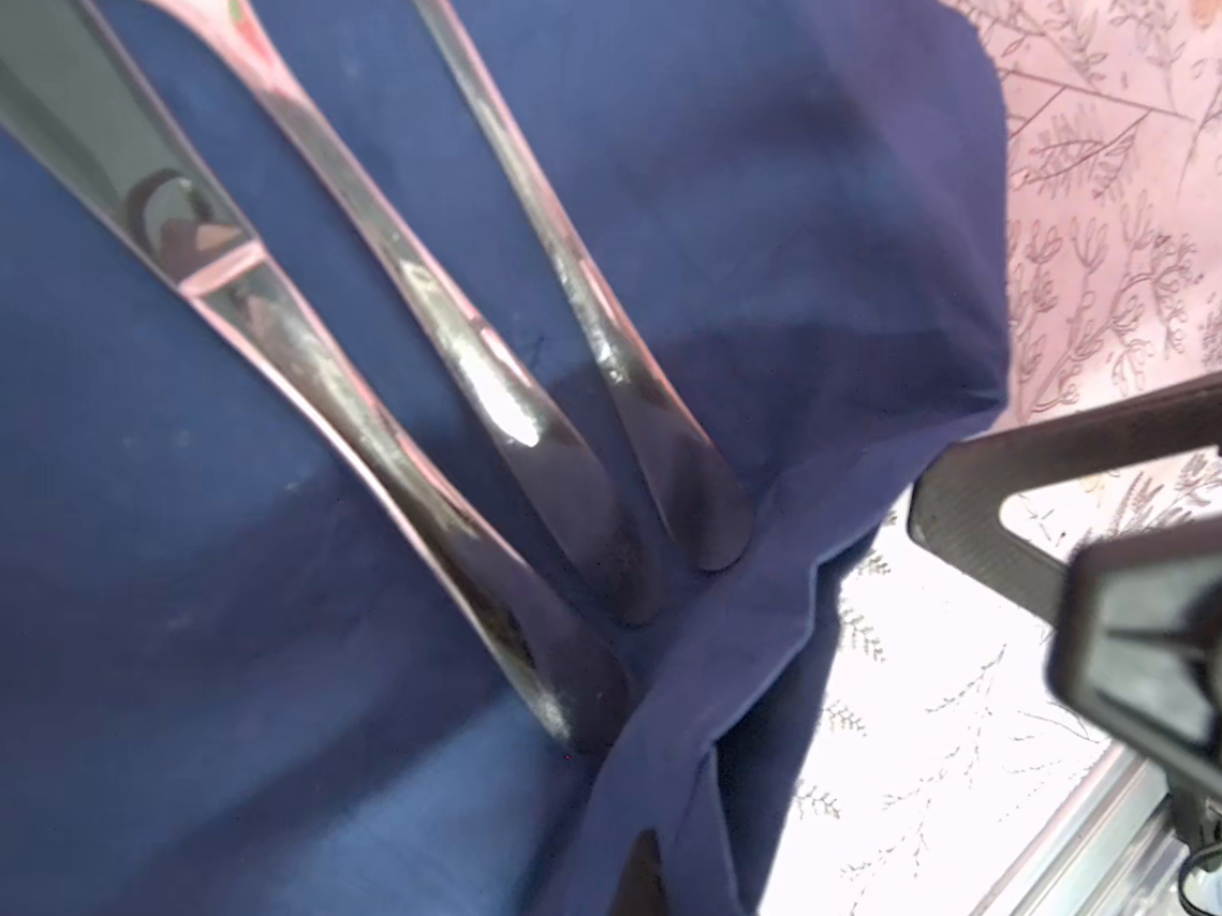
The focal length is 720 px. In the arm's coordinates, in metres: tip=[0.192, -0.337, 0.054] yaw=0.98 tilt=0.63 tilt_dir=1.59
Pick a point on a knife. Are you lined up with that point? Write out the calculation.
Knife: pixel (54, 91)
Going straight down, the gripper lands at: (562, 732)
Offset right in the image ≈ -0.061 m
Offset up in the image ≈ 0.091 m
Image right, in the arm's axes = (cos(yaw), sin(yaw)) = (cos(0.98), sin(0.98)) = (0.557, 0.830)
Image up, in the arm's axes = (-sin(yaw), cos(yaw)) = (-0.830, 0.557)
Move = offset right * image right + offset up * image up = -0.061 * (0.557, 0.830) + 0.091 * (-0.830, 0.557) = (-0.110, 0.000) m
New position = tip + move = (0.192, -0.337) + (-0.110, 0.000) = (0.082, -0.337) m
Distance to move = sqrt((-0.110)^2 + 0.000^2) = 0.110 m
Lined up (within 0.02 m)? 0.110 >= 0.02, so no
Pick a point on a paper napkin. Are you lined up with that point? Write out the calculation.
Paper napkin: pixel (21, 558)
Going straight down, the gripper lands at: (562, 732)
Offset right in the image ≈ -0.069 m
Offset up in the image ≈ 0.039 m
Image right, in the arm's axes = (cos(yaw), sin(yaw)) = (cos(0.98), sin(0.98)) = (0.557, 0.830)
Image up, in the arm's axes = (-sin(yaw), cos(yaw)) = (-0.830, 0.557)
Move = offset right * image right + offset up * image up = -0.069 * (0.557, 0.830) + 0.039 * (-0.830, 0.557) = (-0.071, -0.036) m
New position = tip + move = (0.192, -0.337) + (-0.071, -0.036) = (0.121, -0.373) m
Distance to move = sqrt((-0.071)^2 + (-0.036)^2) = 0.080 m
Lined up (within 0.02 m)? 0.080 >= 0.02, so no
